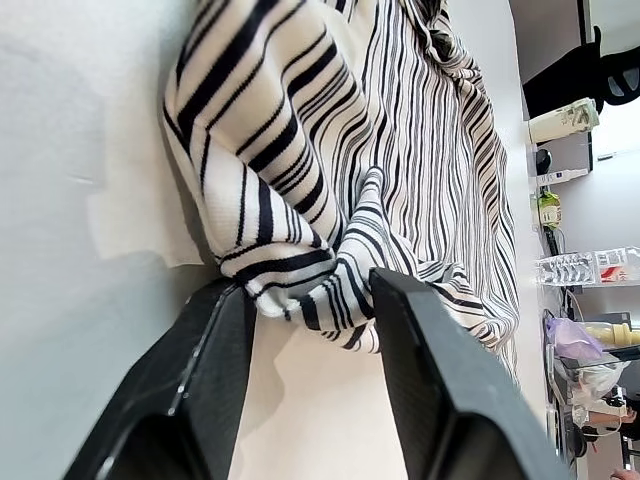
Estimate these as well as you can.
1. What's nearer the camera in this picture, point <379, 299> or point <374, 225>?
point <379, 299>
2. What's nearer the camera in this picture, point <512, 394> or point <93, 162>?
point <512, 394>
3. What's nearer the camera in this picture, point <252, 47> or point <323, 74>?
point <252, 47>
